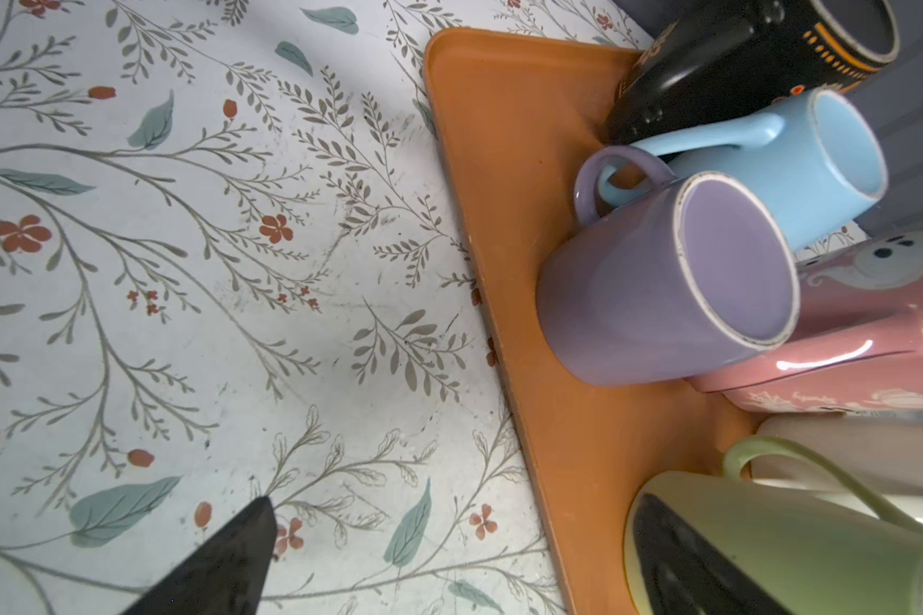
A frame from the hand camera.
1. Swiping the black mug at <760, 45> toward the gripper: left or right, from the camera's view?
left
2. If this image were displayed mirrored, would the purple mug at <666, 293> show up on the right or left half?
left
